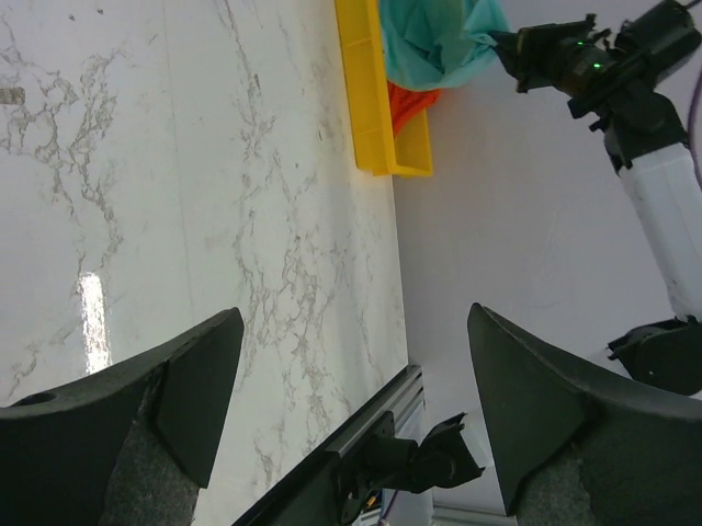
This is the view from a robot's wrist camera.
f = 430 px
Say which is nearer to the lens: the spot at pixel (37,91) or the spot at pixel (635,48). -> Should be the spot at pixel (37,91).
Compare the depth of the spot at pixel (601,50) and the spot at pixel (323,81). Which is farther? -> The spot at pixel (323,81), it's more distant.
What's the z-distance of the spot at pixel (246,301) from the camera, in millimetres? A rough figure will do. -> The depth is 375mm.
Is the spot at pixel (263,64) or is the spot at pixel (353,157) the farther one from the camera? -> The spot at pixel (353,157) is farther.
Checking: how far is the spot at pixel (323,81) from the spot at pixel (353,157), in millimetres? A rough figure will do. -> About 116mm apart.
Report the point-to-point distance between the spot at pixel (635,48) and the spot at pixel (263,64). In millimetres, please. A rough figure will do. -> About 384mm, straight-line.
